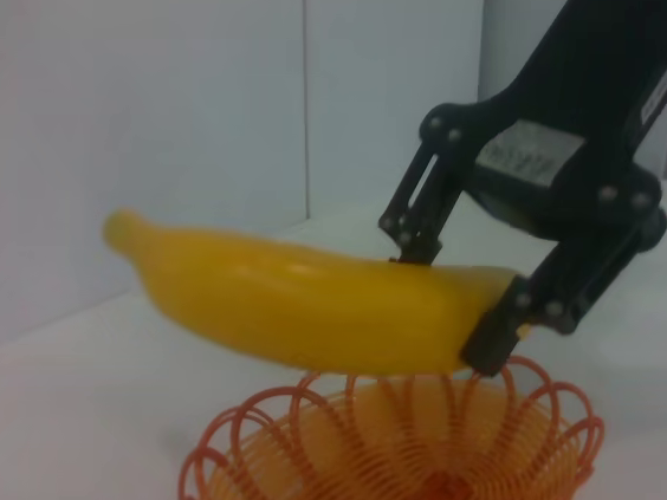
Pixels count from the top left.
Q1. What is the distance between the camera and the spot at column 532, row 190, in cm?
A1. ~23.5 cm

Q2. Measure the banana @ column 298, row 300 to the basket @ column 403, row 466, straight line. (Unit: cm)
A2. ~13.0 cm

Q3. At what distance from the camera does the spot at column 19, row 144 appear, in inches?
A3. ~17.1 in

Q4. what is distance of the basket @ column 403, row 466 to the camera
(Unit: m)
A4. ~0.308 m

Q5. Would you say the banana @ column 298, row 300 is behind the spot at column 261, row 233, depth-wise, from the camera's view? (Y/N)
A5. N

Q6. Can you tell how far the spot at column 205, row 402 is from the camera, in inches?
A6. ~15.5 in

